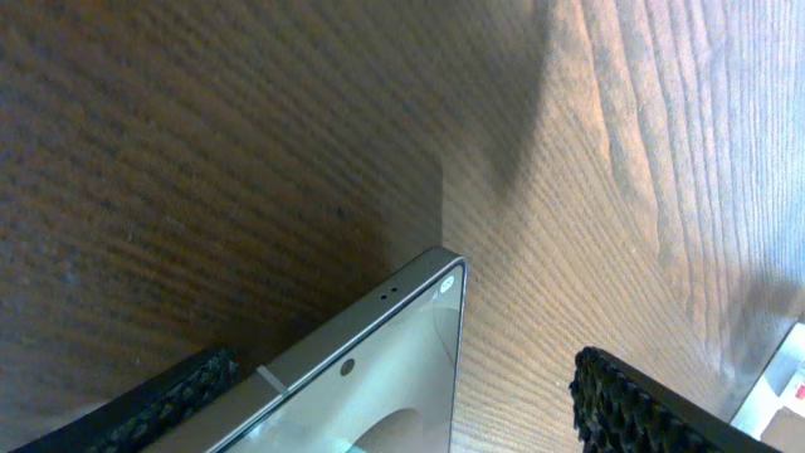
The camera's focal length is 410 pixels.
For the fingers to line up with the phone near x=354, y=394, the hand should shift 11mm to the left.
